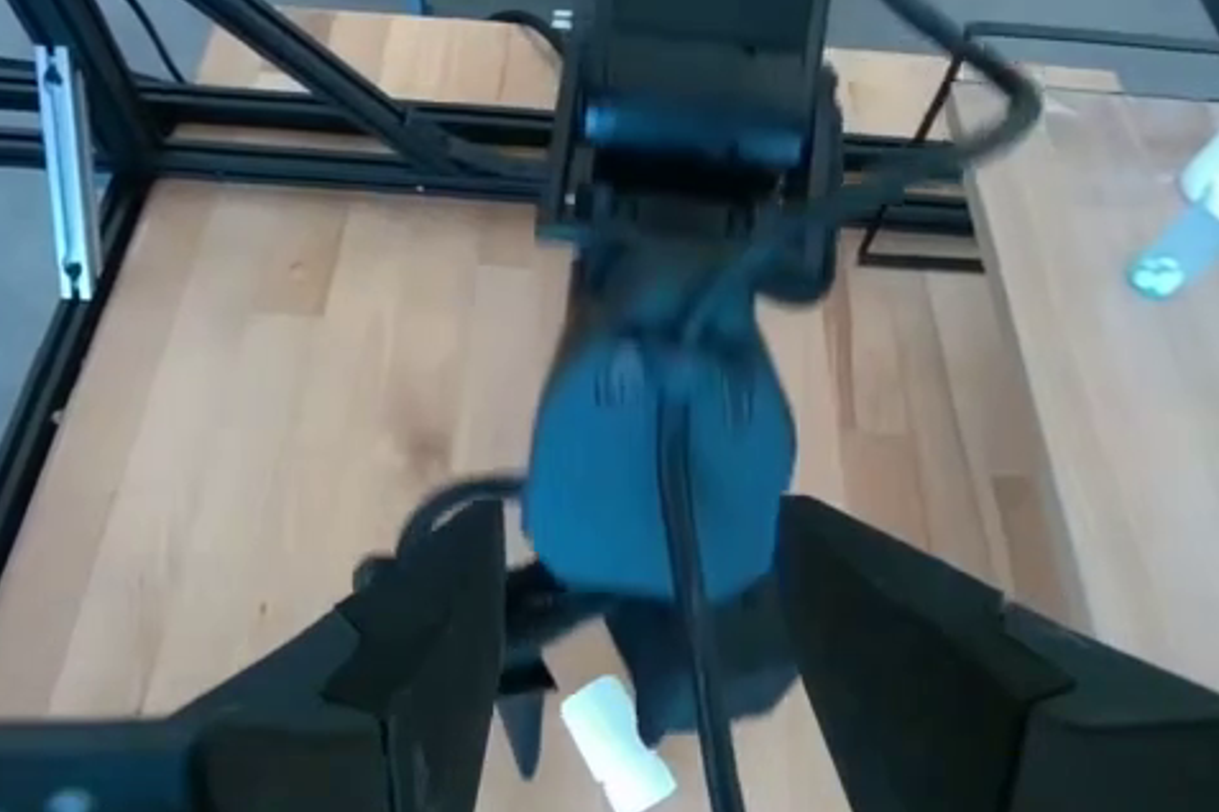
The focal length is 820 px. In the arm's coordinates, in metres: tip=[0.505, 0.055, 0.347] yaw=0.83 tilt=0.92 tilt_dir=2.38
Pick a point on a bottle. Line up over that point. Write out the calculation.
Bottle: at (617, 744)
Spot straight below the gripper: (571, 798)
Gap right in the picture ~ 0.022 m
Gap up in the picture ~ 0.023 m
Picture right, in the arm's axes = (cos(yaw), sin(yaw)) = (cos(0.83), sin(0.83)) = (0.675, 0.738)
Picture up, in the arm's axes = (-sin(yaw), cos(yaw)) = (-0.738, 0.675)
Move = gap right * picture right + gap up * picture up = 0.022 * (0.675, 0.738) + 0.023 * (-0.738, 0.675) = (-0.002, 0.032) m
Target = tip + move = (0.505, 0.055) + (-0.002, 0.032) = (0.503, 0.087) m
Length of the move = sqrt((-0.002)**2 + 0.032**2) = 0.032 m
Lined up already (within 0.02 m)? 0.032 >= 0.02, so no
